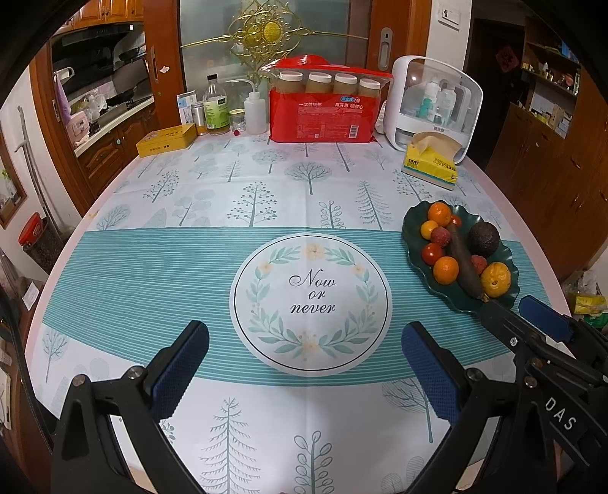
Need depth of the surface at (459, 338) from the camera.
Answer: roughly 24.4cm
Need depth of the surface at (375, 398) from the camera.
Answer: roughly 20.5cm
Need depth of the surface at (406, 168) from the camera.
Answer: roughly 48.0cm
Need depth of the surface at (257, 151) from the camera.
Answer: roughly 52.6cm
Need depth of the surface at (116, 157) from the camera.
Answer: roughly 109.8cm
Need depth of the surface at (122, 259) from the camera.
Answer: roughly 30.7cm
